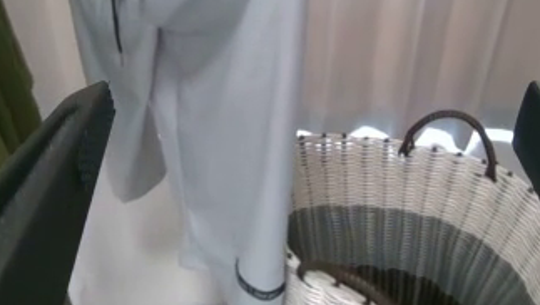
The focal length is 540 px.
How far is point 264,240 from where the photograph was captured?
0.61 meters

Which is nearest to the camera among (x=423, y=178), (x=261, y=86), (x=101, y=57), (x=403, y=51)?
(x=261, y=86)

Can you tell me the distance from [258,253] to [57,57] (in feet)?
3.36

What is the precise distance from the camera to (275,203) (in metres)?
0.58

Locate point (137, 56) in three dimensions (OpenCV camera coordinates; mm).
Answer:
(-150, -111, 610)

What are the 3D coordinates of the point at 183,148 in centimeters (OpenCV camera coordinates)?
(-11.1, -0.7, 69.3)

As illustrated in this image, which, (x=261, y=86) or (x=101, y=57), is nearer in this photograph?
(x=261, y=86)

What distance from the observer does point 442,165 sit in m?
0.85

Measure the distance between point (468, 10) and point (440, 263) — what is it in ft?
2.44

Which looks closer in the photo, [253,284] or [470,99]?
[253,284]

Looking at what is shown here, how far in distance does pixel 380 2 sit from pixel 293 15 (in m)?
0.97

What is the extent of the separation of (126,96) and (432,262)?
62.8cm

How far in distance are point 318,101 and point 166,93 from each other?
0.92 metres

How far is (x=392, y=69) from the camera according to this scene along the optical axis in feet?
4.90

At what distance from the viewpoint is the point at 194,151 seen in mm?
667

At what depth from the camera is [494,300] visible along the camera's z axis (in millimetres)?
903

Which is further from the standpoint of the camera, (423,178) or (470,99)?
(470,99)

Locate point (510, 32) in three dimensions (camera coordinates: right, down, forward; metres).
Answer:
(0.667, -0.332, 1.455)

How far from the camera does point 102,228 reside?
4.285 ft

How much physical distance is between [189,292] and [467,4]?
1.00m

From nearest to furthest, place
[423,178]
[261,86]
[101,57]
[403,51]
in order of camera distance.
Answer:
1. [261,86]
2. [101,57]
3. [423,178]
4. [403,51]

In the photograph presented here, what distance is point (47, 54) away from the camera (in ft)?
4.62

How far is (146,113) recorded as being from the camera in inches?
27.60
